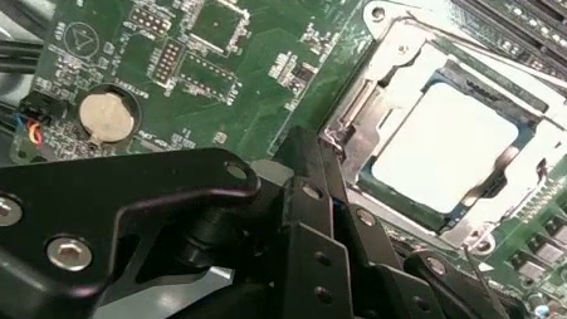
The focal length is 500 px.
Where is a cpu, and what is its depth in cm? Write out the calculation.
Position in the image: (445, 141)
Opposite edges: (410, 197), (479, 100)
Apparent size = sqrt((479 - 410)^2 + (197 - 100)^2) = 119 px
True size ≈ 4.4 cm
Distance = focal length * true size / apparent size = 500 * 4.4 / 119 = 18.5 cm
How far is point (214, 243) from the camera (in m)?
0.111
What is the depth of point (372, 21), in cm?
16.9
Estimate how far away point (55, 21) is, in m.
0.173
